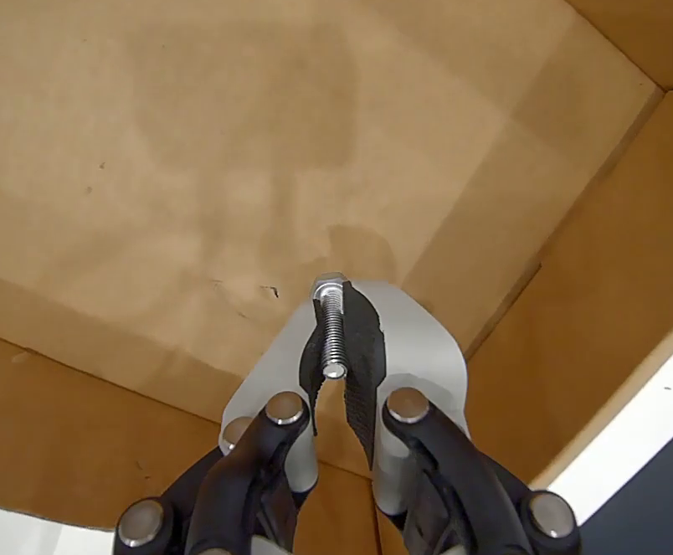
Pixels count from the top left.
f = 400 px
At what distance from the camera does the small silver threaded bolt near (x=331, y=336) appear?
=> 12.5cm
Is the point at (x=403, y=333) more in the foreground than the point at (x=0, y=435)? Yes or no?
=> yes
What's the distance to the point at (x=82, y=286) from the camera position?
=> 15.4cm
In three-dimensional space, how far apart are the point at (x=380, y=84) and the small silver threaded bolt near (x=331, y=336)?
=> 8.2cm
How far do you reckon the point at (x=0, y=435) is from the point at (x=665, y=311)?
=> 20.1cm
Which of the two, the point at (x=665, y=311) or the point at (x=380, y=84), is further from the camera?
=> the point at (x=380, y=84)
How far away from the viewer does the point at (x=560, y=7) sit?
=> 12.4cm
